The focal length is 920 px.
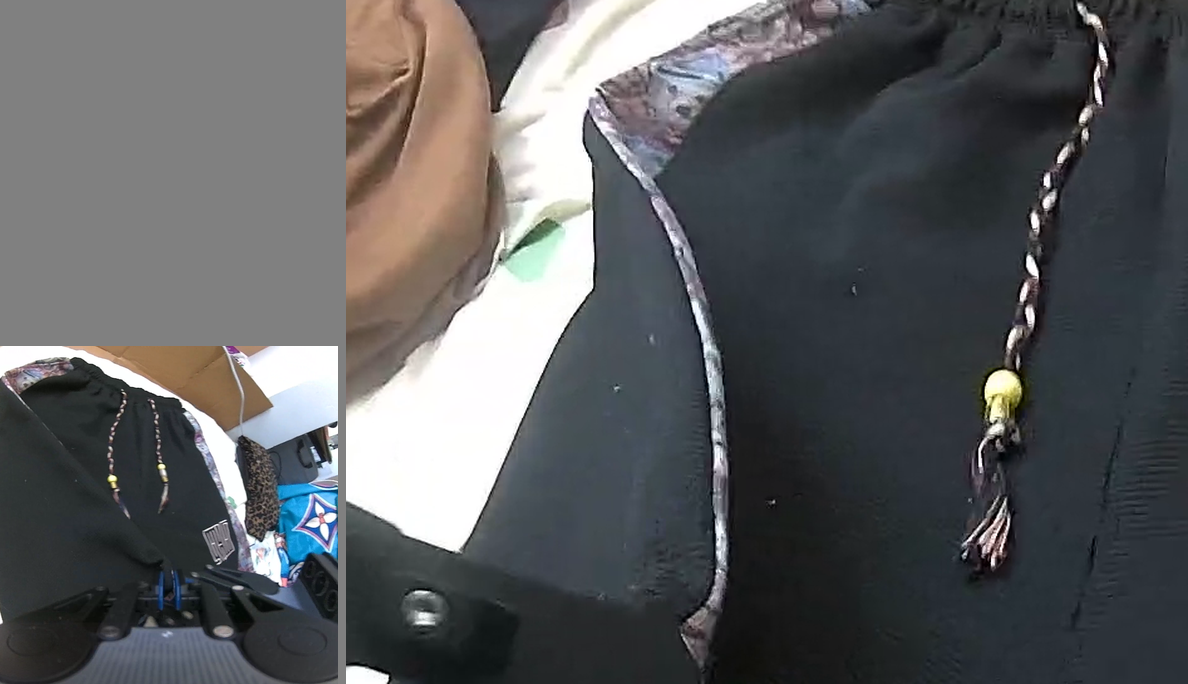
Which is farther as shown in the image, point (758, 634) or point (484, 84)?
point (484, 84)

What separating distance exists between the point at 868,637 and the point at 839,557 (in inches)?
1.06

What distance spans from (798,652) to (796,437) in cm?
7.4

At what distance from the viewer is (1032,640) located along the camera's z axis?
0.209 meters

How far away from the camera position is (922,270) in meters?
0.316

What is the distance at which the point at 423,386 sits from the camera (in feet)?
1.296

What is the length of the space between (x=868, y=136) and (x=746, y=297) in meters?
0.085

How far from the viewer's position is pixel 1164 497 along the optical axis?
220 mm

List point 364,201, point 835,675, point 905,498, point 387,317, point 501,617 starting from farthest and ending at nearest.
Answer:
point 364,201
point 387,317
point 905,498
point 835,675
point 501,617

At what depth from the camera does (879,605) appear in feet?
0.757

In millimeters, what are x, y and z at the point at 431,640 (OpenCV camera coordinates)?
(-32, 28, 83)

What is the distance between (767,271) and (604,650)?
0.257 m

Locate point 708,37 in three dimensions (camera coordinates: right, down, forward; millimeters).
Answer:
(-23, -139, 409)

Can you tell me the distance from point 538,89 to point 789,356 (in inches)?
12.27

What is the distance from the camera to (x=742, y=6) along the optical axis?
53.5 cm

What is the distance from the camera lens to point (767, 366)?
0.312 metres

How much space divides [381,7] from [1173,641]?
1.846 ft

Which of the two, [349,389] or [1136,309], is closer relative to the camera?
[1136,309]

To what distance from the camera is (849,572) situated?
0.792 feet

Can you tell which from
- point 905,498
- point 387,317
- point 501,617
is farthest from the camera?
point 387,317

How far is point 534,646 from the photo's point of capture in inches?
3.53

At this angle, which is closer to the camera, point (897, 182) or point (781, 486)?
point (781, 486)

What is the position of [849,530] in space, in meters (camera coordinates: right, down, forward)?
(0.023, 0.051, 0.252)
